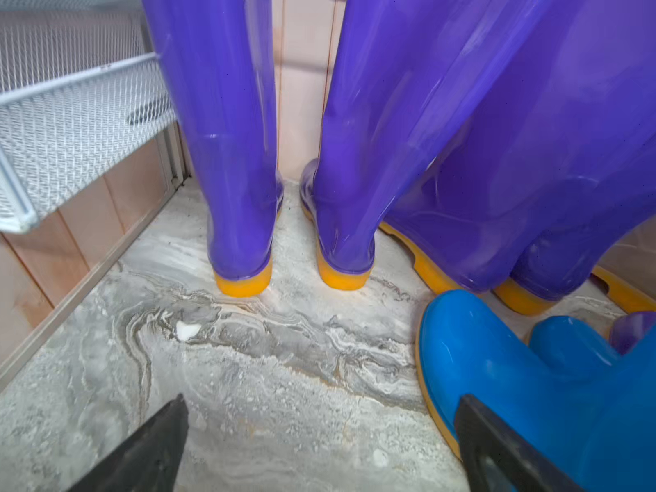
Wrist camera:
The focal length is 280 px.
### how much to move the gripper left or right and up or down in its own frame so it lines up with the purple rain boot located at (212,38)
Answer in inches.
2.1 to the left / 4.5 up

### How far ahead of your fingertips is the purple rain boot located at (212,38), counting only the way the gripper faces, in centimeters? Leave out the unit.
9.9

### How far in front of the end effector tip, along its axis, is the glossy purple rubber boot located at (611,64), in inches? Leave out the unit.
5.3

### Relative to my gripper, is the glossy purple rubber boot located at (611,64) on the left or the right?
right

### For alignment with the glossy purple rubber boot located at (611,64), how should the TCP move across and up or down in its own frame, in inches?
6.9 to the right / 4.2 up

